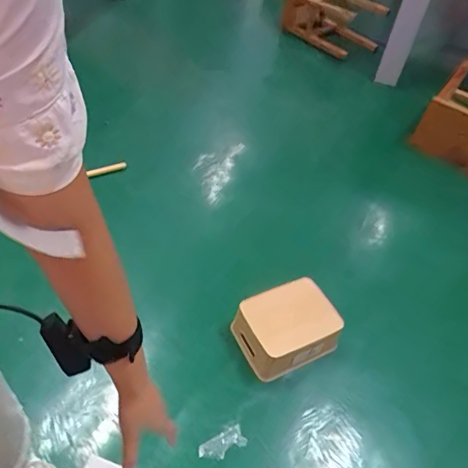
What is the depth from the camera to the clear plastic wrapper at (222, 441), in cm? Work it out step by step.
Edges: (199, 457), (241, 432)
Physical size across the view ≈ 11.1 cm
Size in pixels = √((241 − 199)² + (457 − 432)²) = 49 px
Focal length ≈ 440 px
Depth = focal length × physical size ÷ size in pixels = 440 × 11.1 ÷ 49 = 99.7 cm
